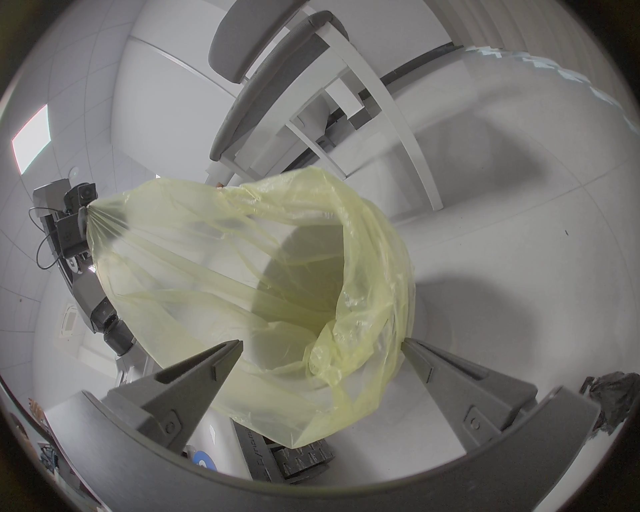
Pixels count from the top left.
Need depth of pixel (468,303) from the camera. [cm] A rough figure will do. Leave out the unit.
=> 23
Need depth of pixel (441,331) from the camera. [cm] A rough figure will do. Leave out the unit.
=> 25
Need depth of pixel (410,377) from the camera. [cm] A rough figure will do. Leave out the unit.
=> 24
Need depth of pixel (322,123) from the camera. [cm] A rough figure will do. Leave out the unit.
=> 108
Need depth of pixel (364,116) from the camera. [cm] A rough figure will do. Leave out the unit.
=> 88
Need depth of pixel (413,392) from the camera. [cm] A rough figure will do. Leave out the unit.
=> 23
